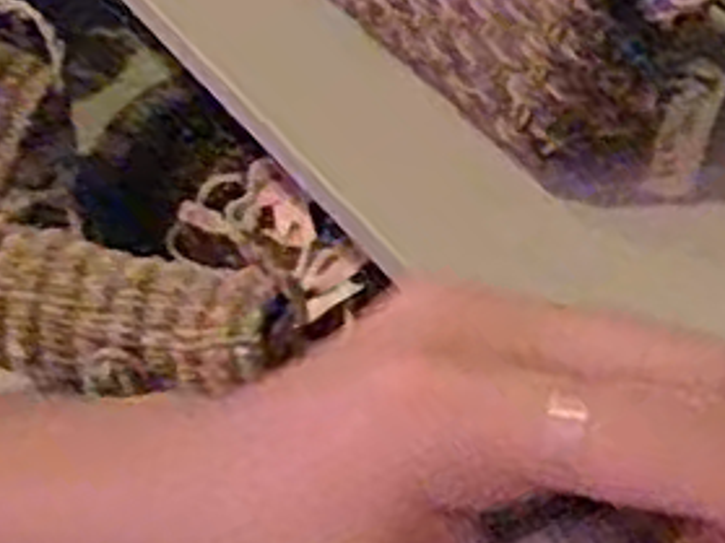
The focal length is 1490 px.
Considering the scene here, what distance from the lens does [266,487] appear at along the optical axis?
0.835 feet

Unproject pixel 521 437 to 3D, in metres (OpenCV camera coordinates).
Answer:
(0.024, 0.025, 0.225)

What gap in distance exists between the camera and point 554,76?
0.545 meters

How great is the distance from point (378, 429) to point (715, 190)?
38.2 cm

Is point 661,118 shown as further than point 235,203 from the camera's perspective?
No

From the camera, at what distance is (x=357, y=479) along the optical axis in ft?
0.791

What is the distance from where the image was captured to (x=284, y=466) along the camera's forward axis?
0.828 ft

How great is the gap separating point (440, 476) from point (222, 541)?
48 millimetres

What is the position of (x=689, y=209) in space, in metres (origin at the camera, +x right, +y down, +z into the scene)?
(0.130, -0.025, 0.591)

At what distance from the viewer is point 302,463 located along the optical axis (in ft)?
0.818

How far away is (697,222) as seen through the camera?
0.589 m

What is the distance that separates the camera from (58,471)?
0.301 metres

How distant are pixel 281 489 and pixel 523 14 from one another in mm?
331

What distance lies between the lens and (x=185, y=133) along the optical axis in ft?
2.808

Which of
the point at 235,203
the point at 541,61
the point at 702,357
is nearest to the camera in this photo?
the point at 702,357

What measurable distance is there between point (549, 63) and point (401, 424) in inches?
13.02

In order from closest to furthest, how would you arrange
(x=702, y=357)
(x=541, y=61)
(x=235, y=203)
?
(x=702, y=357) < (x=541, y=61) < (x=235, y=203)

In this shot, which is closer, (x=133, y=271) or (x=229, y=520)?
(x=229, y=520)

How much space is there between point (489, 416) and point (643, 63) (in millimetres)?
345

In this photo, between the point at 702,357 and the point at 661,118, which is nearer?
the point at 702,357

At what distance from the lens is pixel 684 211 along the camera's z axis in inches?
23.25

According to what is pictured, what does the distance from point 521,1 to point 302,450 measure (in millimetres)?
330

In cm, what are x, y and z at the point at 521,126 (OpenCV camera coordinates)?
(6.0, -5.5, 56.3)
